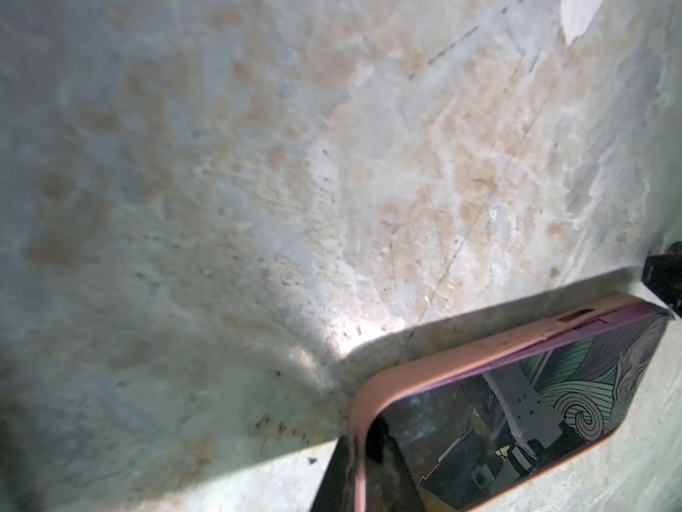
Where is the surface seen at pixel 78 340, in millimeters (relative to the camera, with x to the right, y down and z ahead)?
(-53, 16, 67)

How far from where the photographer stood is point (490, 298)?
10.6 cm

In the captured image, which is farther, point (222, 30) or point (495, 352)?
point (495, 352)

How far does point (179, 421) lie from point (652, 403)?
10.92 inches

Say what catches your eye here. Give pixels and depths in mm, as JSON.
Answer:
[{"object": "phone case", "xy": [455, 367], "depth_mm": 95}]

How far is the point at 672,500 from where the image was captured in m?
0.282

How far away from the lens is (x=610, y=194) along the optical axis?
0.115m

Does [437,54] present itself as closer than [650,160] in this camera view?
Yes

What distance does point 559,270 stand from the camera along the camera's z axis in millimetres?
116

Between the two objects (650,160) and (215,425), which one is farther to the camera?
(650,160)

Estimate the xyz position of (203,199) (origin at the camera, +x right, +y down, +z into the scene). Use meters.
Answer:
(-0.028, -0.011, 0.068)

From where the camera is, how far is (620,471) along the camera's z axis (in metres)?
0.202

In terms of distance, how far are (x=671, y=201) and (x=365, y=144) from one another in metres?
0.153

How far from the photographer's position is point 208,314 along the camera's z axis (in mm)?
75

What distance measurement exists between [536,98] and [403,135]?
46 millimetres

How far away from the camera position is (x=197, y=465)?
0.276 feet

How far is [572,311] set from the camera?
121mm

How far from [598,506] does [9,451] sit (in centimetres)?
32.2
